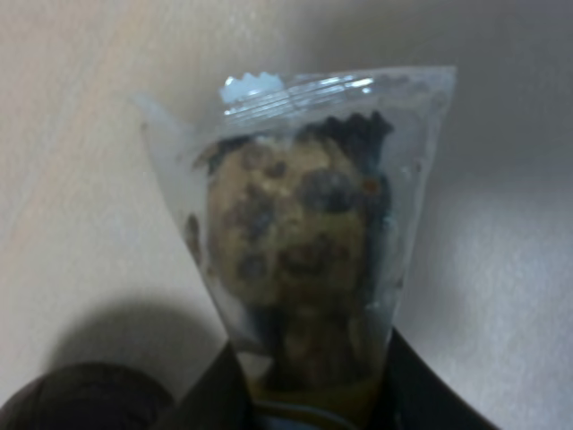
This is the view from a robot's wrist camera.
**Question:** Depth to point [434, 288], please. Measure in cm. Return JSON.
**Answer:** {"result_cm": 17.7}

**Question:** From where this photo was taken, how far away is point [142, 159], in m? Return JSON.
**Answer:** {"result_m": 0.155}

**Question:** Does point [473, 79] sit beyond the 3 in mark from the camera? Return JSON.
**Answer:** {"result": true}

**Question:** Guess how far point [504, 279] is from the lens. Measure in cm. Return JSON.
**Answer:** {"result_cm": 18.0}

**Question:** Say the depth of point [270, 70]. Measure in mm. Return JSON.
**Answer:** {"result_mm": 152}

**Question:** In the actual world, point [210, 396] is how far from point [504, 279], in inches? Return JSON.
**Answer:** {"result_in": 4.9}

